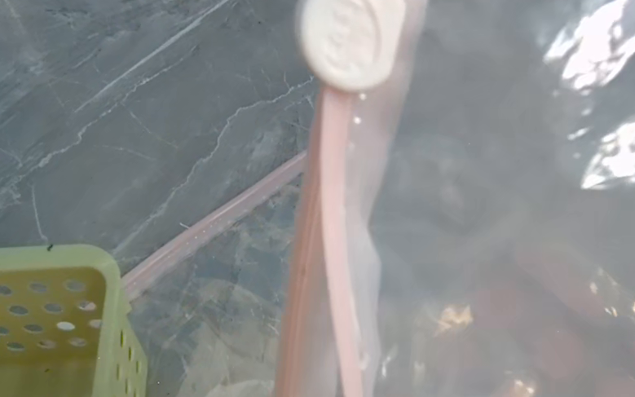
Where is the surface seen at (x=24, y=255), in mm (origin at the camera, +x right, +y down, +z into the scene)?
(-121, 24, 243)

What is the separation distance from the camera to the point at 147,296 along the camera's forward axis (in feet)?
1.05

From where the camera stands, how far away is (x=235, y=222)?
34.9 centimetres

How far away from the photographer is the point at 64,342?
28.5 centimetres

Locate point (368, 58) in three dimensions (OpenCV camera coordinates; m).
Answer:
(0.008, -0.019, 0.082)

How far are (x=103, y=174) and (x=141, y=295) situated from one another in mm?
94

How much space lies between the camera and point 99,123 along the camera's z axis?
403mm

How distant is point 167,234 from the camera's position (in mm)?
349

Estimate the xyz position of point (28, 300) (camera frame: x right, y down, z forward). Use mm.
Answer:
(-127, 44, 256)

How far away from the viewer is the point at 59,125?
15.82 inches

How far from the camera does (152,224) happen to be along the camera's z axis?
1.159 ft

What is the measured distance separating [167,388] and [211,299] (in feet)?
0.17

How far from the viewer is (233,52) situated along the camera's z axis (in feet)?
1.46

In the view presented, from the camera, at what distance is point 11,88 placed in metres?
0.42
